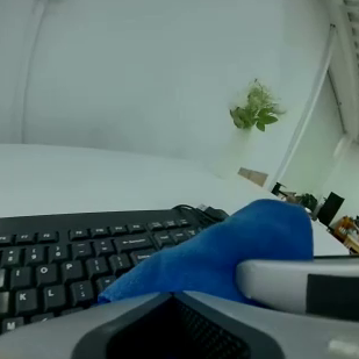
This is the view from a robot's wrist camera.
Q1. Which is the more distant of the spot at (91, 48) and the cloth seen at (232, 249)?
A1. The spot at (91, 48).

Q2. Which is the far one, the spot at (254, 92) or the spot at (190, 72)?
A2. The spot at (190, 72).

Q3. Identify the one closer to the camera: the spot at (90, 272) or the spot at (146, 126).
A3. The spot at (90, 272).

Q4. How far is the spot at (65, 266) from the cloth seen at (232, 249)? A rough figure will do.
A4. 12cm.

